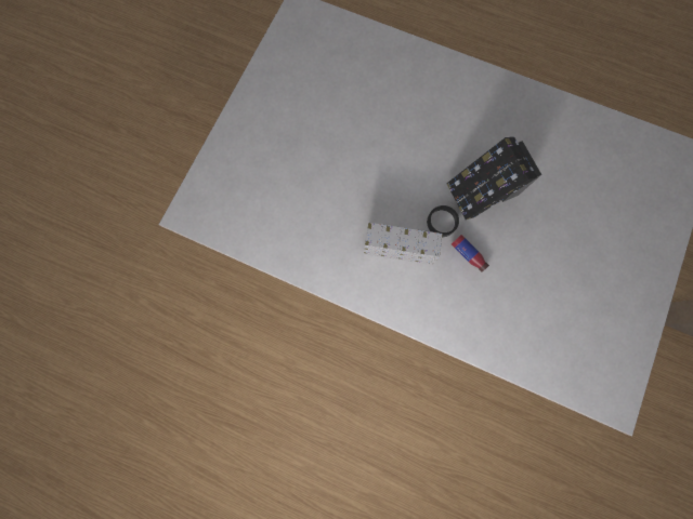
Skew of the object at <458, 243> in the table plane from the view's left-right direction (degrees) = 48 deg
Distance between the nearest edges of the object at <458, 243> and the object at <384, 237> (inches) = 2 inches
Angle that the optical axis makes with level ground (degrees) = 78 deg
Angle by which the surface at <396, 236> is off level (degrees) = 0 deg
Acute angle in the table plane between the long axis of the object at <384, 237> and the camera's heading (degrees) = 77 deg
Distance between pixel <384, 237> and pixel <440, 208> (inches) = 9 inches
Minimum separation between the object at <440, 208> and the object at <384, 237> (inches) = 1 inch
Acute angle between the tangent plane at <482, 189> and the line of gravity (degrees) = 33 deg
